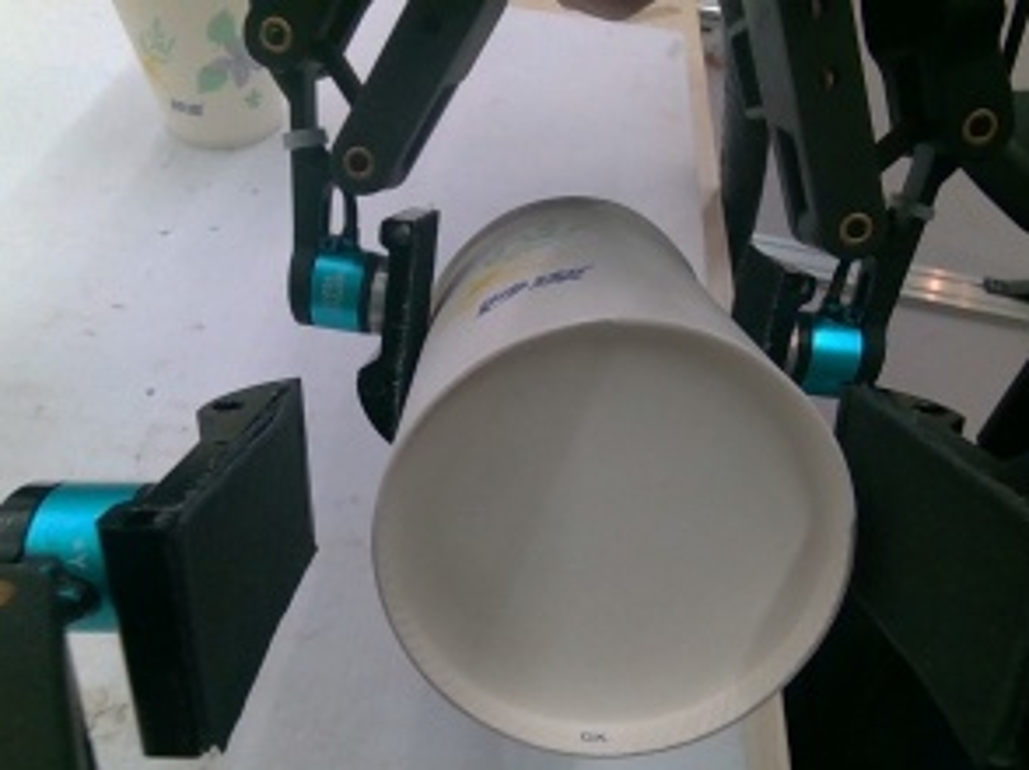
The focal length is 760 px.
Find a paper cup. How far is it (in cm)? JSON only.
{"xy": [610, 533], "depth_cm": 7.8}
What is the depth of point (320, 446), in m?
0.25
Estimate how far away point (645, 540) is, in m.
0.08
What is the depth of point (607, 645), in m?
0.08
